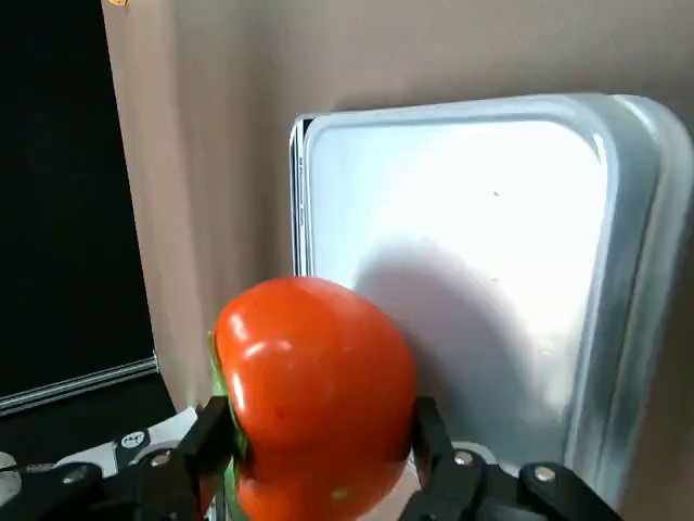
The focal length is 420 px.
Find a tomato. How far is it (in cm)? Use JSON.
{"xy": [317, 364], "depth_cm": 12.4}
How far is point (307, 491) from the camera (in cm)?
12.4
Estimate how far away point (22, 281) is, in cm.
120.9
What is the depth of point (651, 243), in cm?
10.0
